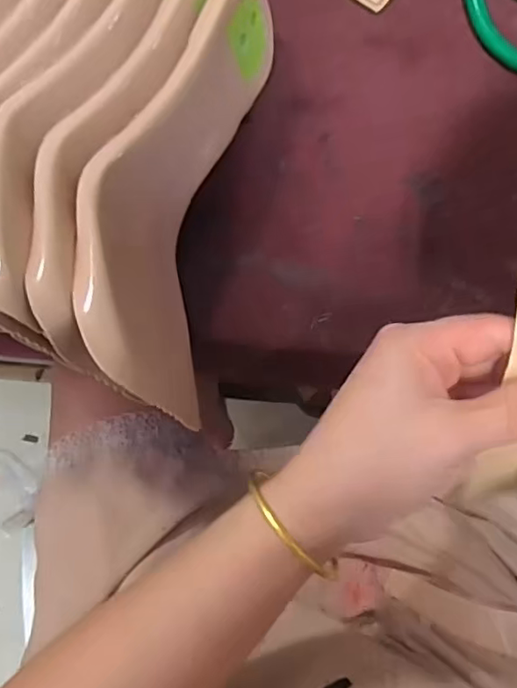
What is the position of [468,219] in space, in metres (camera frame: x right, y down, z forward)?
(0.120, -0.071, 0.331)

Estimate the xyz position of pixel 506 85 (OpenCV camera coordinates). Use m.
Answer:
(0.140, -0.145, 0.329)

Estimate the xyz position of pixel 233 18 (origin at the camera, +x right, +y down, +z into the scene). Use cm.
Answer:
(-1.3, -16.9, 31.2)

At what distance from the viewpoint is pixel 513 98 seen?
0.326 meters

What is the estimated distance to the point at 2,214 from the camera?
26.2 cm

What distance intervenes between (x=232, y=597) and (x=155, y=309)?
0.141 metres

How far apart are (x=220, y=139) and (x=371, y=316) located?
0.426 feet

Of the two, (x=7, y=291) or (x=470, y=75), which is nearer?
(x=7, y=291)

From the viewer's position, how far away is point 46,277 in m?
0.256

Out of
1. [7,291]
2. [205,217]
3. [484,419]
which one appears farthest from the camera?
[205,217]

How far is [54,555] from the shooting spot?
0.390 m

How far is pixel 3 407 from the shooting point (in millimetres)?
1045

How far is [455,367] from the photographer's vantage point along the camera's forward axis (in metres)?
0.235

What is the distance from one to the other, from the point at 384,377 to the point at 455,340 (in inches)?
1.33

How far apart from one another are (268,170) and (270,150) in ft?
0.040

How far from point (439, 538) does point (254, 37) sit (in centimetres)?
32.0

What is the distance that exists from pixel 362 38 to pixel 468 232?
0.433 feet

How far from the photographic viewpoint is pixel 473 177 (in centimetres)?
33.0

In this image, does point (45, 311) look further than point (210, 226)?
No

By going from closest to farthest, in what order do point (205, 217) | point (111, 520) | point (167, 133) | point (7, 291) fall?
point (7, 291) → point (167, 133) → point (205, 217) → point (111, 520)

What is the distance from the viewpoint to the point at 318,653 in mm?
318

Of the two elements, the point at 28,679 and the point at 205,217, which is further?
the point at 205,217

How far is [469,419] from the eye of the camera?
8.68 inches
